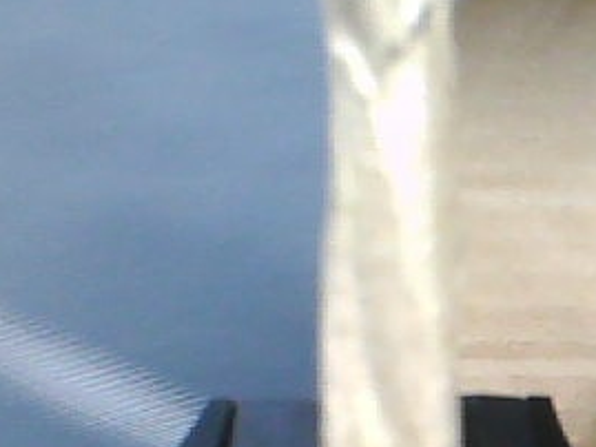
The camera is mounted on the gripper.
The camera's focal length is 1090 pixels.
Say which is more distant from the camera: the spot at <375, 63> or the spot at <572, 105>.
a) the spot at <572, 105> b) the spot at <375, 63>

a)

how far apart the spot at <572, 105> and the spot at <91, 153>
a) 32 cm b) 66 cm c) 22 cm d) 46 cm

d)

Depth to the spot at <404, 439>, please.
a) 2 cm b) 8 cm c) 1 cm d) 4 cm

b)

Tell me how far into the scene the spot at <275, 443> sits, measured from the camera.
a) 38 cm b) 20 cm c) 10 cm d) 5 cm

c)

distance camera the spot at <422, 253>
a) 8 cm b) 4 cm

a)

